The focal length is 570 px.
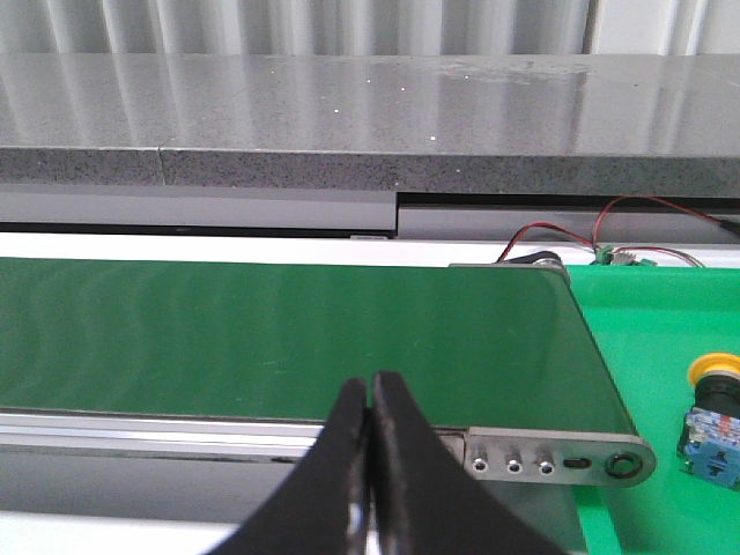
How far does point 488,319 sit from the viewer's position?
33.0 centimetres

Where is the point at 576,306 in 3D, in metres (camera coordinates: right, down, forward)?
(0.126, 0.026, 0.342)

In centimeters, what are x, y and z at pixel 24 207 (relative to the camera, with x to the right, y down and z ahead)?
(-34.7, -5.8, 58.5)

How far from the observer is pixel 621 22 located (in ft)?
3.130

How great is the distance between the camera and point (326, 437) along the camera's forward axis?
0.088 m

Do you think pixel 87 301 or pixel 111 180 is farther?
pixel 111 180

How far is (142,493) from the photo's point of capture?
0.286 meters

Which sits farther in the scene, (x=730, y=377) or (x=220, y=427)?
(x=730, y=377)

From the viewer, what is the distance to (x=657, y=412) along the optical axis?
360 mm

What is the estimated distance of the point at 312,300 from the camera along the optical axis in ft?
1.149

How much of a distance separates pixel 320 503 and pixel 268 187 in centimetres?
49.8

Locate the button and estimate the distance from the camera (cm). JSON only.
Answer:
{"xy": [712, 419], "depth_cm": 31.1}

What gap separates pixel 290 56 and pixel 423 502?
1018 millimetres

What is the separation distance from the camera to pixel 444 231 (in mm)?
574

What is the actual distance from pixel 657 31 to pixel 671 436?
0.845 m

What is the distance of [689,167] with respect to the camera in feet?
1.661

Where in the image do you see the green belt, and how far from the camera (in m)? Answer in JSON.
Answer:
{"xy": [289, 335], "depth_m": 0.319}

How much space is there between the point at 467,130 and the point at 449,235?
112 millimetres

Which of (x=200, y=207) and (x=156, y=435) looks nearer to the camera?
(x=156, y=435)

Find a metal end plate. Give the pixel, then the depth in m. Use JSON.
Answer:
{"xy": [555, 457], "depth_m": 0.252}
